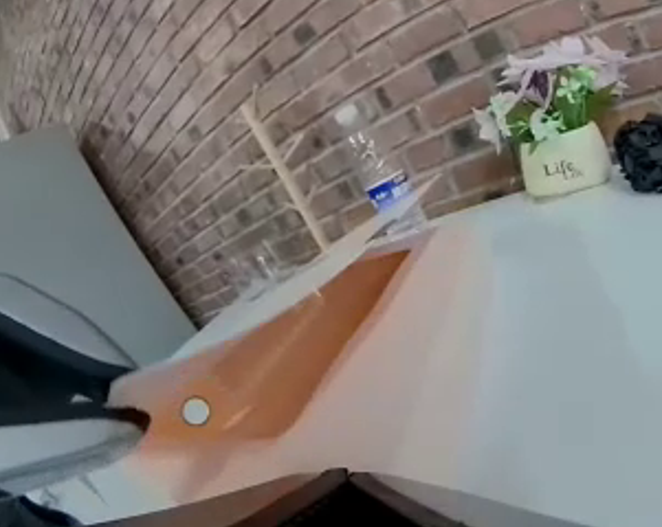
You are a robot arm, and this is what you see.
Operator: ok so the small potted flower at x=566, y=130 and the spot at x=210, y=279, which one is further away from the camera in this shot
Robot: the spot at x=210, y=279
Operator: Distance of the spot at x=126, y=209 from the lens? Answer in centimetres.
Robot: about 105.1 centimetres
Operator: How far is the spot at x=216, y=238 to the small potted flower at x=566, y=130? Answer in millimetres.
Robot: about 833 millimetres
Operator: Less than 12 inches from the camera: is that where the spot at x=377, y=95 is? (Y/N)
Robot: N
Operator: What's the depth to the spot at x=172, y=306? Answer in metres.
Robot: about 1.027 metres
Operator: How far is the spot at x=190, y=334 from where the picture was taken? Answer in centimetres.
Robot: about 104.5 centimetres
